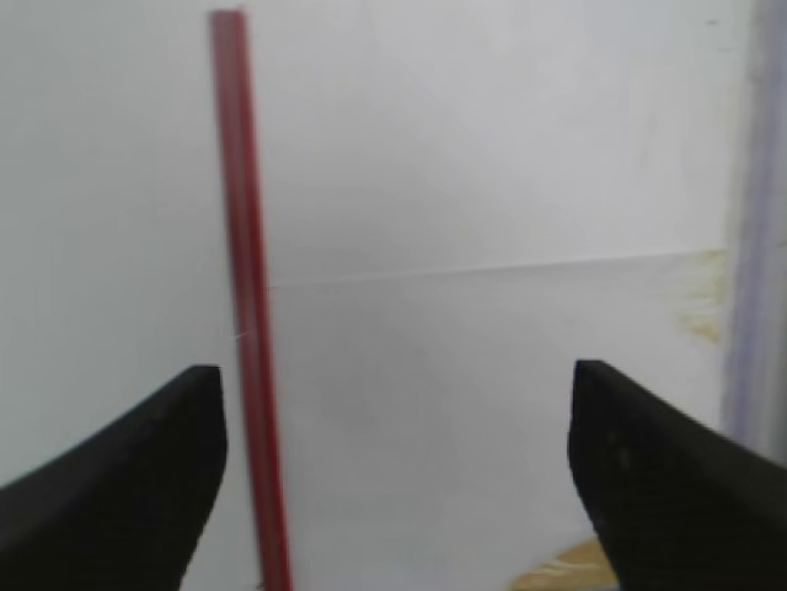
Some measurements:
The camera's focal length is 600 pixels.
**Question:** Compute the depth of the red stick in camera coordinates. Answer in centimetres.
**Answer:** roughly 18.1 cm

